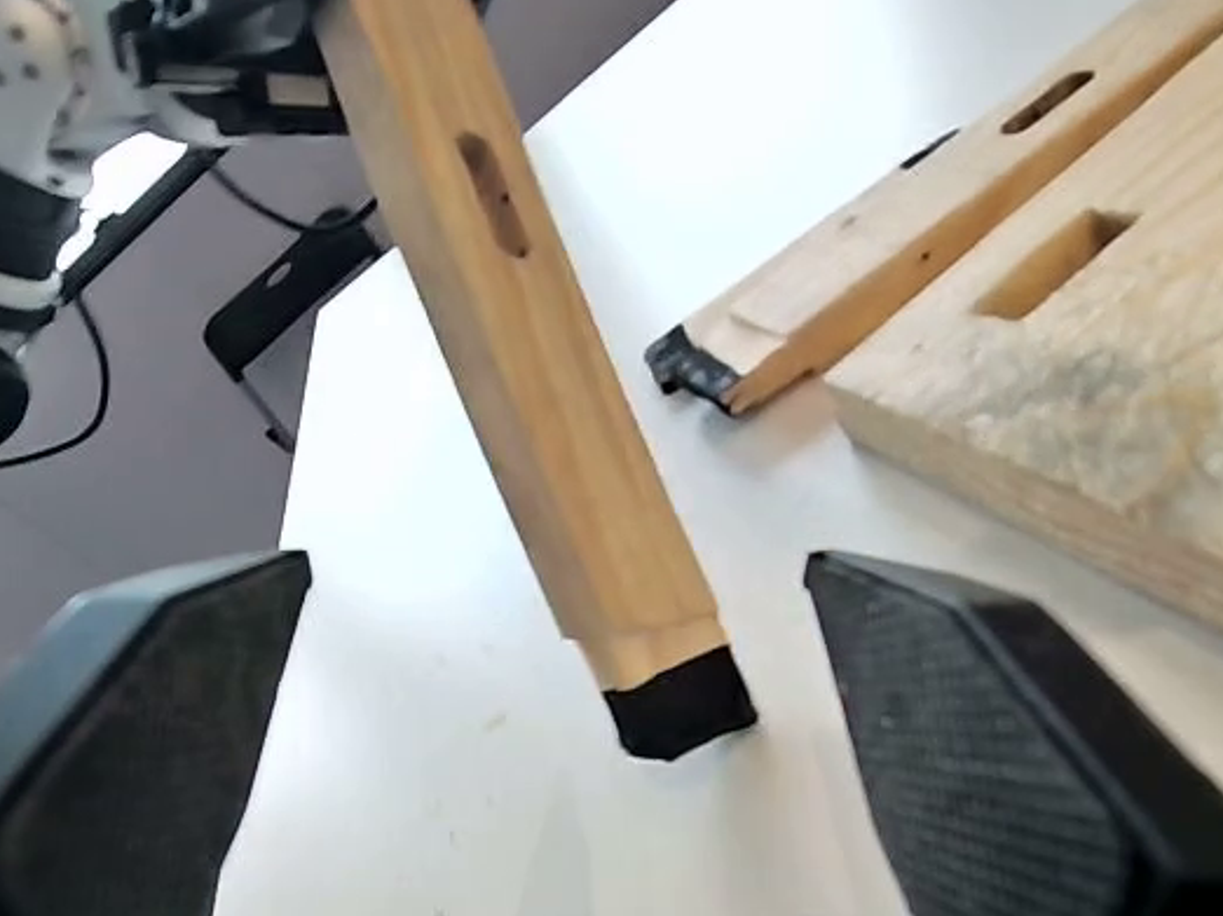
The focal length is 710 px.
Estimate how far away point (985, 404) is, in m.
0.154
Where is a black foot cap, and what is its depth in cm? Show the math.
Position in the image: (680, 701)
Edge pixels: (619, 733), (745, 684)
Size in pixels = sqrt((745 - 619)^2 + (733 - 684)^2) = 135 px
Real size: about 3.0 cm
Depth = focal length * real size / size in pixels = 710 * 3.0 / 135 = 15.8 cm
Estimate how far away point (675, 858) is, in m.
0.154
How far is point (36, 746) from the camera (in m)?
0.055
